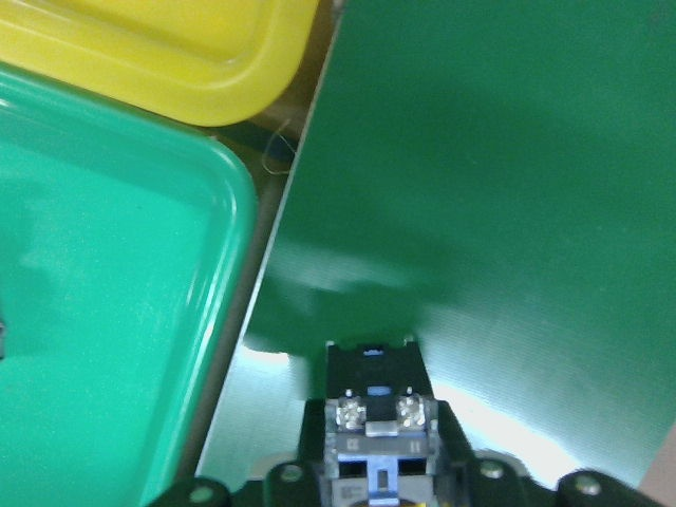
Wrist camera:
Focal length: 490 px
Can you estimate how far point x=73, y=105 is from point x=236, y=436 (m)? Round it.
0.13
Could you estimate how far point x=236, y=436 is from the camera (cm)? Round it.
17
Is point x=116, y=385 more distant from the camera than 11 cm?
yes
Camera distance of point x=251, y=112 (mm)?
178
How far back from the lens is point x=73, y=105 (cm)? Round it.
18
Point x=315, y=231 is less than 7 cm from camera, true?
no
